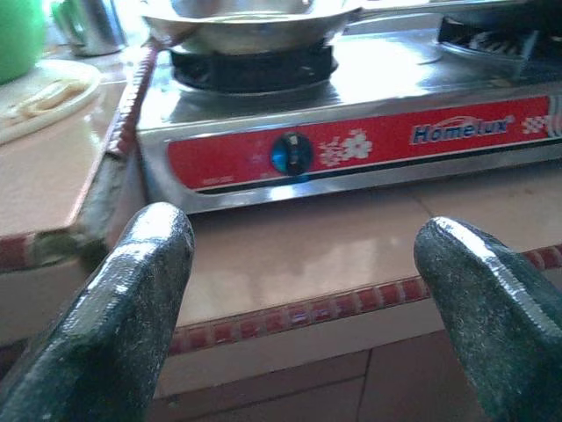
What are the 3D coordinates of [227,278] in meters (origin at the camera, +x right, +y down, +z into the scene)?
(-0.045, 0.055, 0.296)

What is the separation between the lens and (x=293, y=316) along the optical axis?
0.27 metres

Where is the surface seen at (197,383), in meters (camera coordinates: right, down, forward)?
(-0.068, 0.137, 0.284)

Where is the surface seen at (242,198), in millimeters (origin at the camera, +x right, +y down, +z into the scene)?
(-37, -13, 332)

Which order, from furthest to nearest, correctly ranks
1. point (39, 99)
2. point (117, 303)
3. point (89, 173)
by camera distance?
point (39, 99)
point (89, 173)
point (117, 303)

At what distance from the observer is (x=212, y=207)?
0.33m

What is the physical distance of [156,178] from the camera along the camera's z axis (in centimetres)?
31.7

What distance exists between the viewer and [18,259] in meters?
0.20

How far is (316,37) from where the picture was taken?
0.35 metres

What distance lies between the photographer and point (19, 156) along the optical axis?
28.6 centimetres

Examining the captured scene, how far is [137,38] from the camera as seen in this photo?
2.019 ft

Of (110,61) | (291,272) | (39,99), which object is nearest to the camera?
(291,272)

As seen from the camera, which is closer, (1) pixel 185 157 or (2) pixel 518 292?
(2) pixel 518 292

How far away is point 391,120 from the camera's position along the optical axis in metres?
0.33

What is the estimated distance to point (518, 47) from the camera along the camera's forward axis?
1.435 ft

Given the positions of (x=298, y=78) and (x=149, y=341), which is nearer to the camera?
(x=149, y=341)

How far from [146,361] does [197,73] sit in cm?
37.3

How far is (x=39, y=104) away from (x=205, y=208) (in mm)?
203

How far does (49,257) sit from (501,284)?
215 mm

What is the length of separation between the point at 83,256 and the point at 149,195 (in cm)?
12.5

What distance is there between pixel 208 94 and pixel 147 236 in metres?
0.33

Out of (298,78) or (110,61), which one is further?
(110,61)

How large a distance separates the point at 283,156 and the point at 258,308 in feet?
0.43
